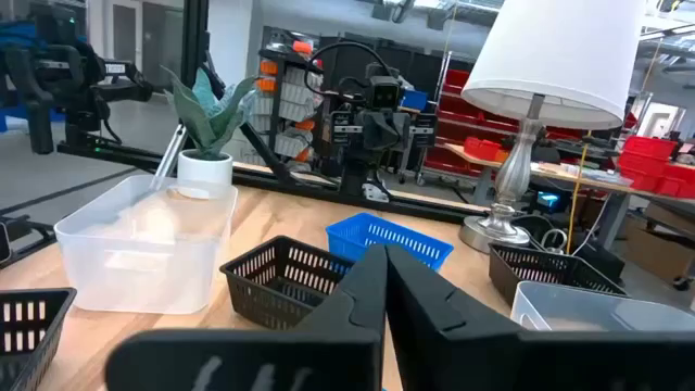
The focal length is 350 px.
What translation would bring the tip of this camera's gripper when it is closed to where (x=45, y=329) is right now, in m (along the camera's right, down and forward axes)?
(-0.245, 0.083, 0.160)

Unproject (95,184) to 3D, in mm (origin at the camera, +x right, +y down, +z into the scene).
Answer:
(-2063, -109, 2838)

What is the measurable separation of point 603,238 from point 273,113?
2883mm

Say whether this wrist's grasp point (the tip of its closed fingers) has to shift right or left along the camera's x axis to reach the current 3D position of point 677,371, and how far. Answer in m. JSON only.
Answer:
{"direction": "right", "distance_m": 0.023}

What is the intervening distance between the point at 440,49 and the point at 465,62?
52.0 centimetres

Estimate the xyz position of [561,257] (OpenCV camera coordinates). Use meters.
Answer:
(0.332, 0.094, 0.544)

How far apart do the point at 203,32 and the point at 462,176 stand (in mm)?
4308

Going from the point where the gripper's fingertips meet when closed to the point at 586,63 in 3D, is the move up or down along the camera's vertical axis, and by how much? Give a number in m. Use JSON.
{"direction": "up", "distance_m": 0.210}

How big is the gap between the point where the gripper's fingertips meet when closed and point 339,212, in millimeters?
601

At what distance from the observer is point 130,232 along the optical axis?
475 mm

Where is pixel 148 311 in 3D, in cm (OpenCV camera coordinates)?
(-19.4, 11.0, 33.8)

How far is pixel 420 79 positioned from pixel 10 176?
13.483ft

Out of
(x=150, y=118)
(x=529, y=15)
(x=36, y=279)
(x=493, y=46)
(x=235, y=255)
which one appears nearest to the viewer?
(x=36, y=279)

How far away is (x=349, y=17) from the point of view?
465.8 cm

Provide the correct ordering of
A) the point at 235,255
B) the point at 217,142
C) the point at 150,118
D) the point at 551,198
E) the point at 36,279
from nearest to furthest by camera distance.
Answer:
the point at 36,279 < the point at 235,255 < the point at 217,142 < the point at 551,198 < the point at 150,118

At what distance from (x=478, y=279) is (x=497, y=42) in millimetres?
377

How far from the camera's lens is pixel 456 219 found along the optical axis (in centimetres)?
76.1

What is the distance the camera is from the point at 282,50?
98.49 inches

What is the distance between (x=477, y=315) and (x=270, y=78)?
109.40 inches

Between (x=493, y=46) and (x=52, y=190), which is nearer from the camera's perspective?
(x=493, y=46)

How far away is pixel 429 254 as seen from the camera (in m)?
0.507

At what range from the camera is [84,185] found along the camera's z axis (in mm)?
2629

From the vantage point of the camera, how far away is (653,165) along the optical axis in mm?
2471

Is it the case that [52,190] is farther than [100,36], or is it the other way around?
[100,36]

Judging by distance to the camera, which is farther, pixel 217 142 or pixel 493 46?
pixel 217 142

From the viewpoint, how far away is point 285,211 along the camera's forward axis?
65.6cm

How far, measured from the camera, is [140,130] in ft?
11.874
